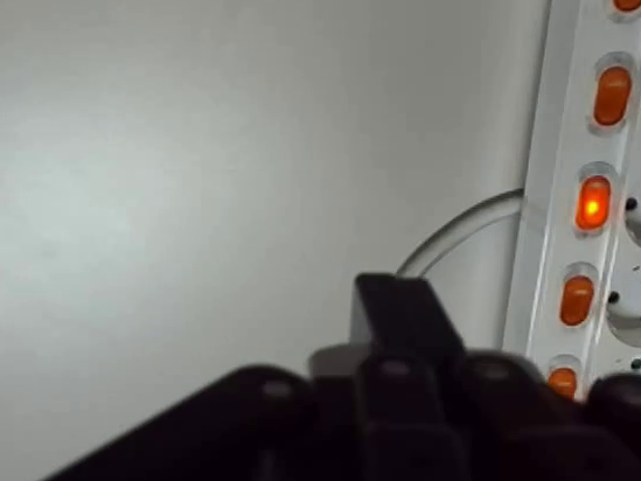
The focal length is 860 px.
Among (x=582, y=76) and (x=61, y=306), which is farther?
(x=61, y=306)

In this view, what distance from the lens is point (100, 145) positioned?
0.362 metres

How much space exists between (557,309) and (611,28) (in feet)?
0.379

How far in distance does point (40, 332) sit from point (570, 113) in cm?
25.1

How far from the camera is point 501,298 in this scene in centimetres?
41.2

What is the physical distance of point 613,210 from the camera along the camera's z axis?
348 millimetres

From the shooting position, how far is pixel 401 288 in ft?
0.535

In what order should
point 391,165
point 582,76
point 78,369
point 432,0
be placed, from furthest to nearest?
1. point 78,369
2. point 391,165
3. point 432,0
4. point 582,76

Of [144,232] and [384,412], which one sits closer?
[384,412]

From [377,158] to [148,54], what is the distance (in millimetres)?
108

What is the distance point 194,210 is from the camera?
0.379m

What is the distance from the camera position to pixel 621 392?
4.93 inches

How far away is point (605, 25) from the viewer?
323 mm

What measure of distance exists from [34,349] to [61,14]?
15.9cm

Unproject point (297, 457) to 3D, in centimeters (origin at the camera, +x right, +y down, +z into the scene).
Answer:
(-0.3, 3.1, 12.1)

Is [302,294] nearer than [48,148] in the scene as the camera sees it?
No

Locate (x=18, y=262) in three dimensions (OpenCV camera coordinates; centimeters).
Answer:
(-13.8, 1.0, 38.0)

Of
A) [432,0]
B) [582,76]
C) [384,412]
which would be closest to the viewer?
[384,412]

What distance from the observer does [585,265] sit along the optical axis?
359 mm

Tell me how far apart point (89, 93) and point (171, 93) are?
0.113 ft

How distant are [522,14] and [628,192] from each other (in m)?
0.084

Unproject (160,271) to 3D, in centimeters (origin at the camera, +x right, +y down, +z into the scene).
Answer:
(-7.4, 1.4, 38.9)

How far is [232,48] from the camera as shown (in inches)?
13.85
